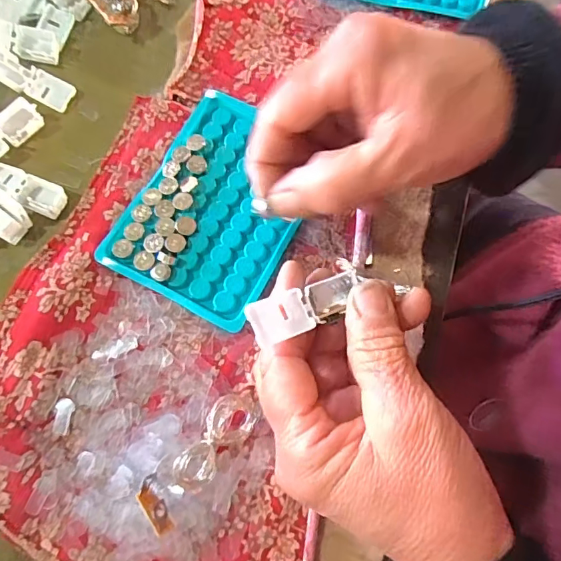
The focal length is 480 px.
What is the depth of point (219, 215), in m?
0.277
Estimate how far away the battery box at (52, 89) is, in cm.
31.6
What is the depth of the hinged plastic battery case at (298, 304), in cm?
21.2
